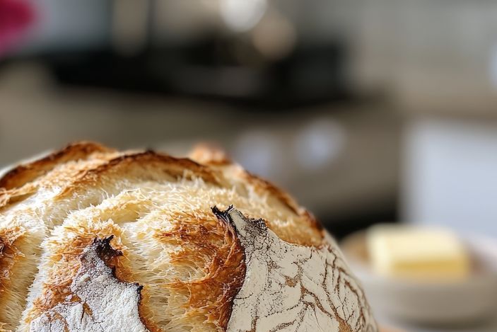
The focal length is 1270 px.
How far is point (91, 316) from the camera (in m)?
0.594
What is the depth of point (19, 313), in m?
0.616
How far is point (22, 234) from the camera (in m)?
0.633
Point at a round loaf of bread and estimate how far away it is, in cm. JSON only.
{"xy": [128, 316], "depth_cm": 59.2}
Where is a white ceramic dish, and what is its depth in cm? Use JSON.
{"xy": [439, 294], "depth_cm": 80.6}
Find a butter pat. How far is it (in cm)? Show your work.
Pixel: (418, 253)
Edge pixels: (367, 245), (470, 261)
Apparent size = √((470 - 367)² + (261 - 245)²) = 104 px
Actual size ≈ 6.7 cm
Distance = focal length × actual size / apparent size = 1270 × 6.7 / 104 = 81.8 cm
